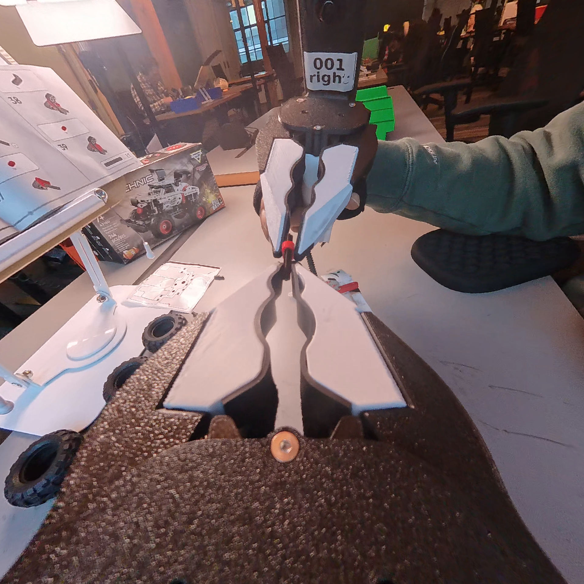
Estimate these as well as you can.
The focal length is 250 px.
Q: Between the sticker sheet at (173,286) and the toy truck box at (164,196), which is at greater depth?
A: toy truck box
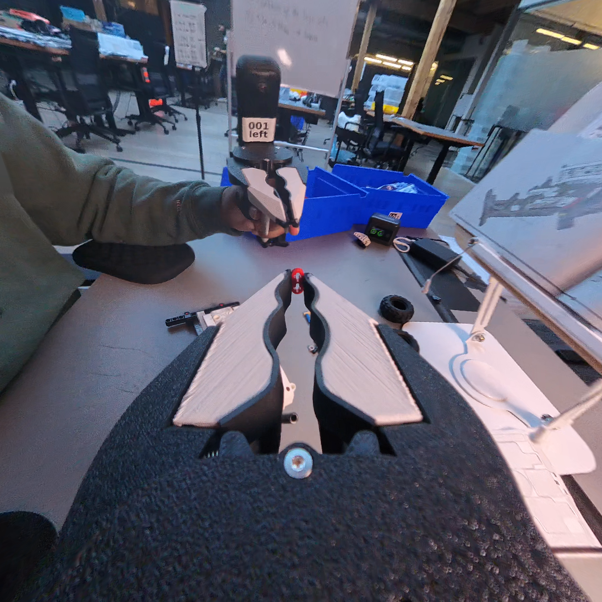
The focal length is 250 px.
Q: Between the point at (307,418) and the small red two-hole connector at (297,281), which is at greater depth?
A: point at (307,418)
